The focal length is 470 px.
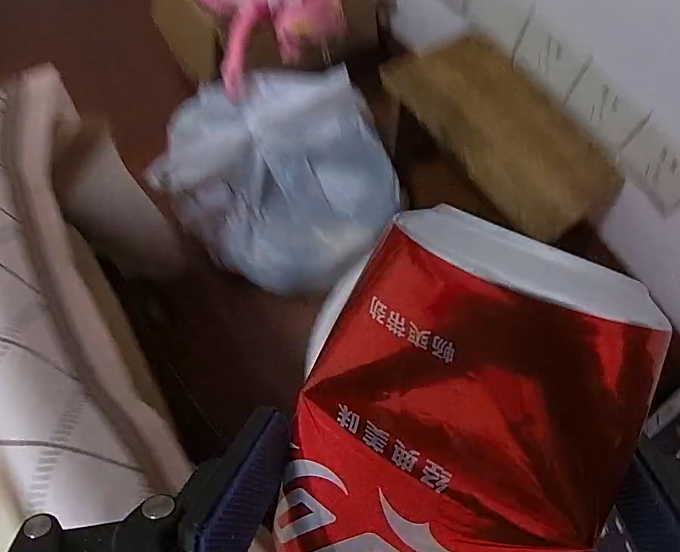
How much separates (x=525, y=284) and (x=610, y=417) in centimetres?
2.9

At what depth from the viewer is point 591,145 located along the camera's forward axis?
1.548 ft

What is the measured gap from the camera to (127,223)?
0.53 meters

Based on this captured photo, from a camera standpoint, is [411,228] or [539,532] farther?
[411,228]

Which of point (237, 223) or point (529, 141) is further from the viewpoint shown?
point (237, 223)

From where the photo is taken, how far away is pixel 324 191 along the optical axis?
608 mm

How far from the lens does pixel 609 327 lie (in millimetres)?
72

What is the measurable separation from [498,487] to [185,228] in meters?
0.64

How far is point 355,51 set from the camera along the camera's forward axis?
0.67 m

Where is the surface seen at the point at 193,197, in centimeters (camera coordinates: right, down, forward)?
(-18.6, -9.6, 55.8)

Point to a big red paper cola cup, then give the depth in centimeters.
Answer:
(474, 431), 7.5 centimeters

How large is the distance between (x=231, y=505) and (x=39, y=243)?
303mm

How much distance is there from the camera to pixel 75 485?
0.19 meters

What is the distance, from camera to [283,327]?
0.64 m

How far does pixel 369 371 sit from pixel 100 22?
1168 millimetres

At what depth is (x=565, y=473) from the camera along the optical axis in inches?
2.73

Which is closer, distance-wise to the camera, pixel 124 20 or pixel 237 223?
pixel 237 223

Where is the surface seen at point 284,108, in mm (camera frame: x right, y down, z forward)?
(-76, -207, 557)
